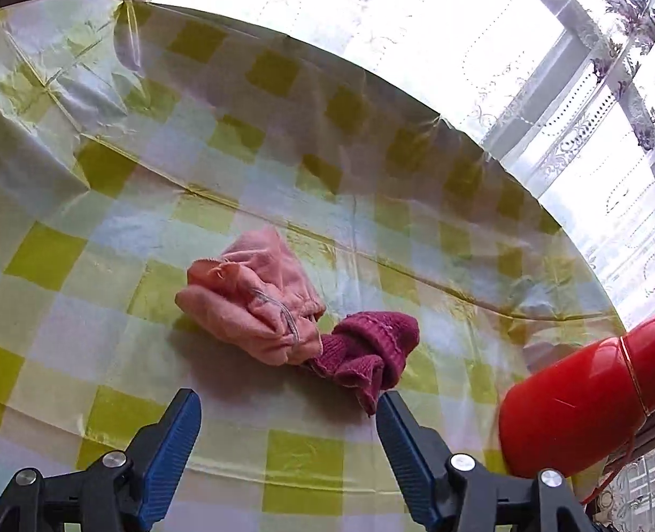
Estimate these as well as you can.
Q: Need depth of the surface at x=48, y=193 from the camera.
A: The camera sees the surface at x=48, y=193 at a depth of 20.1 centimetres.
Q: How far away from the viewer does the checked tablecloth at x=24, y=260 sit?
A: The z-distance from the camera to the checked tablecloth at x=24, y=260 is 17.1 centimetres.
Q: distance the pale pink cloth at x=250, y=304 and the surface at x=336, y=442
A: A string stretched from the pale pink cloth at x=250, y=304 to the surface at x=336, y=442 would measure 11.5 centimetres.
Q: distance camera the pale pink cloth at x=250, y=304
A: In camera coordinates, the pale pink cloth at x=250, y=304 has a depth of 19.0 centimetres.
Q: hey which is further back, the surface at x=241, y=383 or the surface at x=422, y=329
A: Between the surface at x=241, y=383 and the surface at x=422, y=329, the more distant from the lens is the surface at x=422, y=329.
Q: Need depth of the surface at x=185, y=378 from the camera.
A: Relative to the camera, the surface at x=185, y=378 sits at a depth of 18.8 centimetres.
